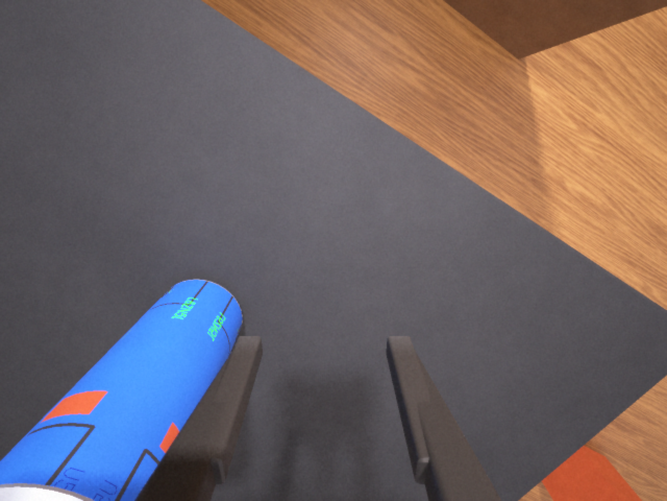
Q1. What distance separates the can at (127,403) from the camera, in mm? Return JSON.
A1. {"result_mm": 116}

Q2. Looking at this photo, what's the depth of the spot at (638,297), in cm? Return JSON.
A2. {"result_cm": 21.8}

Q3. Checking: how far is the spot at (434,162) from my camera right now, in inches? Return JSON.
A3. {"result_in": 7.3}

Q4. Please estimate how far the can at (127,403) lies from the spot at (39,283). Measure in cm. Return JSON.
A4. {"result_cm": 15.2}

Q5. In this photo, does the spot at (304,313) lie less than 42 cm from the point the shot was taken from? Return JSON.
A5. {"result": true}

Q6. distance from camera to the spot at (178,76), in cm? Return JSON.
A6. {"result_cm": 16.7}

